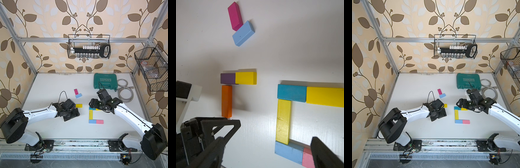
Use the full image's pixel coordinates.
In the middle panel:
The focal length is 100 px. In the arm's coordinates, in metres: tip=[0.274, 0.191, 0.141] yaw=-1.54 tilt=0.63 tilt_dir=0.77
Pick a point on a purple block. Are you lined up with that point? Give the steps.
Purple block: pixel (228, 78)
Where the gripper would land if it went straight down: (294, 112)
Gap right in the image ≈ -0.181 m
Gap up in the image ≈ 0.074 m
Image right, in the arm's axes = (cos(yaw), sin(yaw)) = (cos(-1.54), sin(-1.54)) = (0.031, -1.000)
Image up, in the arm's axes = (-sin(yaw), cos(yaw)) = (1.000, 0.031)
Move = gap right * image right + gap up * image up = -0.181 * (0.031, -1.000) + 0.074 * (1.000, 0.031) = (0.068, 0.183) m
New position = tip + move = (0.274, 0.191) + (0.068, 0.183) = (0.342, 0.374) m
Distance to move = sqrt(0.068^2 + 0.183^2) = 0.195 m
Lined up (within 0.02 m)? 0.195 >= 0.02, so no
